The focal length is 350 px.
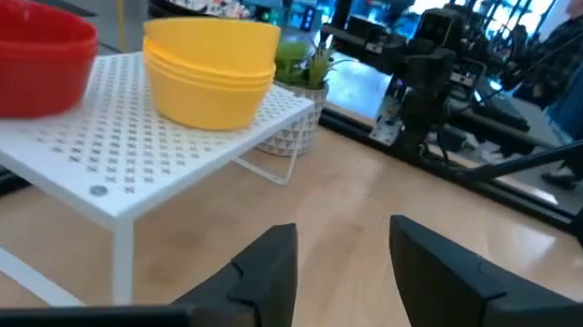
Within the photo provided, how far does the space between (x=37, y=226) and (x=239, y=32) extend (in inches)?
10.95

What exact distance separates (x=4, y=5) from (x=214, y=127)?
192 mm

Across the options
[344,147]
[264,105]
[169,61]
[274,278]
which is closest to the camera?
[274,278]

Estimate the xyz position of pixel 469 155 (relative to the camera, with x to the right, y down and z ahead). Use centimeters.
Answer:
(43.6, -1.8, 82.8)

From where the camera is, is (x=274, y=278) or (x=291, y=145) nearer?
(x=274, y=278)

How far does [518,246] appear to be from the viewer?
546 millimetres

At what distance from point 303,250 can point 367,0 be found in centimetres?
85.0

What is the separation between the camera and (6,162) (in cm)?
22.8

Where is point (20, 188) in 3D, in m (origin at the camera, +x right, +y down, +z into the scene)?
(-0.294, 0.027, 0.389)

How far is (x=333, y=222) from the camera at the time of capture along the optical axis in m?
0.48

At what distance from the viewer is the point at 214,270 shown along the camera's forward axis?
1.175ft

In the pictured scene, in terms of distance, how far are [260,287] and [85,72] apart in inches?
11.18

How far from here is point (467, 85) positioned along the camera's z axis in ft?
1.58

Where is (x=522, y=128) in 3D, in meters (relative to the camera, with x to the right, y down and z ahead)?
(0.726, -0.111, 1.053)

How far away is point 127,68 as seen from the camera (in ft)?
1.32

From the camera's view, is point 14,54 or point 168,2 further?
point 168,2

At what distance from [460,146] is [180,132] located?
2.494 feet

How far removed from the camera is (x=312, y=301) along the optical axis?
354 mm

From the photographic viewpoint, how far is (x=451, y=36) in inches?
20.09

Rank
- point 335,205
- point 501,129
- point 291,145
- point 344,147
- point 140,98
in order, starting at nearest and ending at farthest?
point 140,98, point 335,205, point 291,145, point 344,147, point 501,129

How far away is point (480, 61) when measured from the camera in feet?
1.67

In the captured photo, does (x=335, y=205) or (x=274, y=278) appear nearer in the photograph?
(x=274, y=278)

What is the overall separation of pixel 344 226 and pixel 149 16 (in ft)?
1.15
